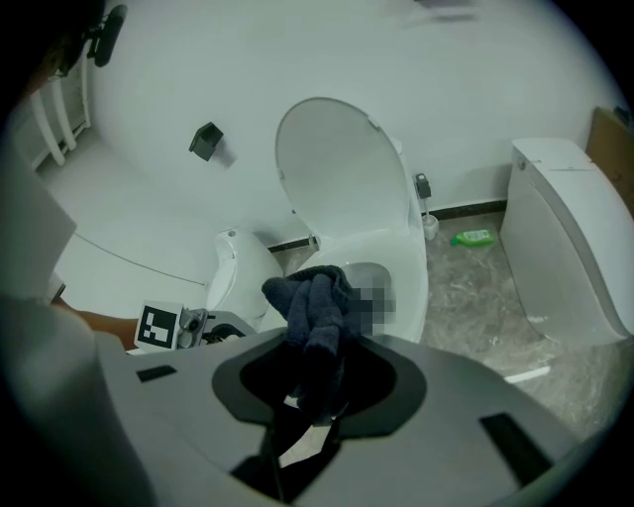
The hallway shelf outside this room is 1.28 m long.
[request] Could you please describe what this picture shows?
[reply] A gripper camera looks into a white-walled bathroom with a toilet whose lid is raised, a dark cloth-like item in front of it, other white fixtures and a green bottle on a grey floor.
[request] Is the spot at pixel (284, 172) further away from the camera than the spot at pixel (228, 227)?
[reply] no
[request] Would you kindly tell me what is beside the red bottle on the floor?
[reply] The bottle on the floor is green, not red.
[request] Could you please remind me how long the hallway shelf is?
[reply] The hallway shelf is 1.28 m long.
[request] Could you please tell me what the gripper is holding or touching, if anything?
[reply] It appears to be holding a dark, bluish cloth-like item.
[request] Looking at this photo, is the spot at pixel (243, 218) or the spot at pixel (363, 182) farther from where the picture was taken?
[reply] the spot at pixel (243, 218)
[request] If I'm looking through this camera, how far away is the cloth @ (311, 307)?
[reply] 94 millimetres
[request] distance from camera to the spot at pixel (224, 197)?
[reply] 1006 millimetres
